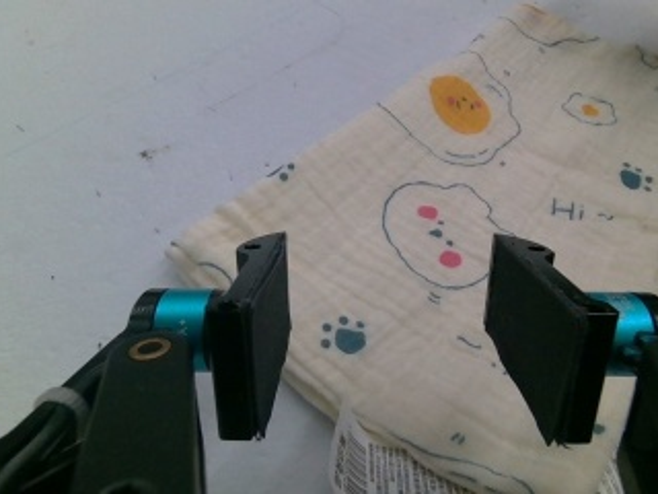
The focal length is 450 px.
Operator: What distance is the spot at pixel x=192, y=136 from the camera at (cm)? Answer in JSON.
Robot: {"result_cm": 20.5}
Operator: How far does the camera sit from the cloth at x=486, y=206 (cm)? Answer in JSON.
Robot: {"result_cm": 19.4}
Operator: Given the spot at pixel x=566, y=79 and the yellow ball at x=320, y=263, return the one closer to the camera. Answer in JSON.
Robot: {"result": null}
